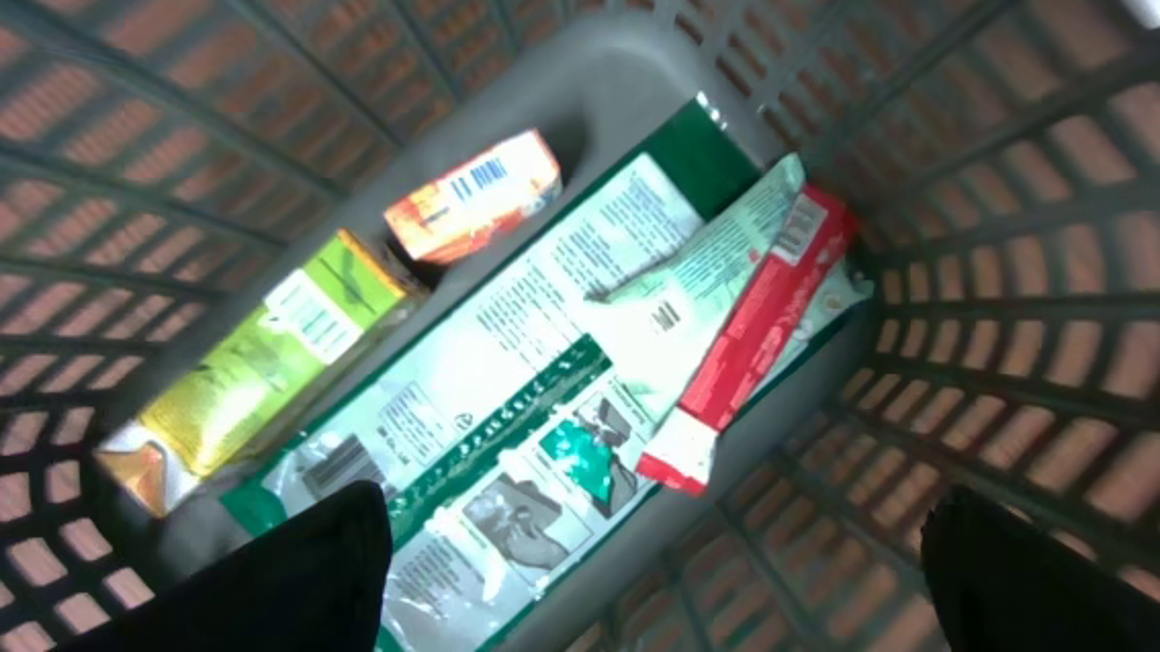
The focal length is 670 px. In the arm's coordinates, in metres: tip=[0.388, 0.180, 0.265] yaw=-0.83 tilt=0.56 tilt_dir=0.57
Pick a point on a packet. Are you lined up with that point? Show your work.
Packet: at (209, 426)
Going straight down, the gripper lands at: (599, 398)
Gap right in the picture ≈ -0.157 m
Gap up in the picture ≈ -0.008 m
Picture right, in the arm's axes = (cos(yaw), sin(yaw)) = (cos(-0.83), sin(-0.83)) = (0.675, -0.738)
Picture up, in the arm's axes = (-sin(yaw), cos(yaw)) = (0.738, 0.675)
Move = gap right · picture right + gap up · picture up = -0.157 · (0.675, -0.738) + (-0.008) · (0.738, 0.675) = (-0.112, 0.110) m
Target = tip + move = (0.388, 0.180) + (-0.112, 0.110) = (0.276, 0.290) m
Length of the move = √((-0.112)² + 0.110²) = 0.157 m
Lined up (within 0.02 m)? 0.157 ≥ 0.02, so no
